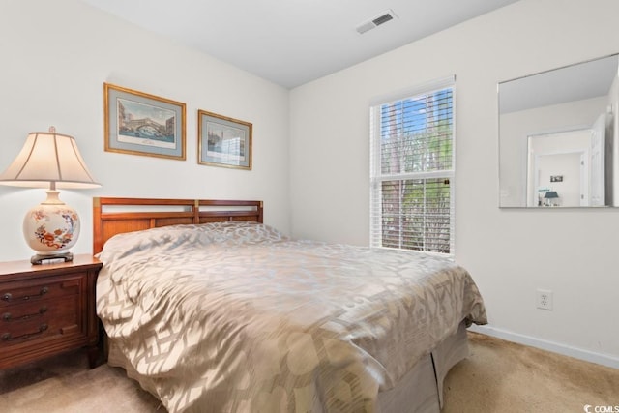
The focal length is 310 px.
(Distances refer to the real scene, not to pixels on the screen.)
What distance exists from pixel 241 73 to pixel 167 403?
2.98 meters

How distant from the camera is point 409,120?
285cm

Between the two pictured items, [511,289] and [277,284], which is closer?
[277,284]

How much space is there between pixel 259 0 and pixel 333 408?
8.02 feet

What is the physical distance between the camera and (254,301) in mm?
1080

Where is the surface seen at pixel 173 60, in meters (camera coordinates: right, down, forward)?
(-1.19, -1.28, 2.71)

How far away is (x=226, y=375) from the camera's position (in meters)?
0.96

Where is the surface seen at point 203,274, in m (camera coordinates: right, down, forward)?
(-0.50, 0.32, 1.46)

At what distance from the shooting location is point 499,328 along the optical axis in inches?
91.5

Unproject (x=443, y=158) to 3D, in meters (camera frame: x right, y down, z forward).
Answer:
(1.14, -0.41, 2.64)

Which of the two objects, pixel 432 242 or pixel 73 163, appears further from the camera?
pixel 432 242

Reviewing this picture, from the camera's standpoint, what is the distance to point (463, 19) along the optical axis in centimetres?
241

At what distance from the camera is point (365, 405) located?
808 mm

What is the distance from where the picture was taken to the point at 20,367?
6.10 ft

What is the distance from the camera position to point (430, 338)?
134 cm

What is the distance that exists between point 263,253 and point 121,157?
139cm

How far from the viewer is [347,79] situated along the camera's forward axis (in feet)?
10.6

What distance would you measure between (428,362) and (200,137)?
255cm

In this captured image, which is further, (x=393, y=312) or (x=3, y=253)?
(x=3, y=253)

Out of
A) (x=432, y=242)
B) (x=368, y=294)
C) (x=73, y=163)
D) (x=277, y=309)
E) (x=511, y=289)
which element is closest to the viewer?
(x=277, y=309)

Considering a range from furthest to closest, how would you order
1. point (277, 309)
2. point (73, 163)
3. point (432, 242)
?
1. point (432, 242)
2. point (73, 163)
3. point (277, 309)

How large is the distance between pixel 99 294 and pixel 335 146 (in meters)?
2.44

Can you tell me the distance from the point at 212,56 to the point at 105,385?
274cm
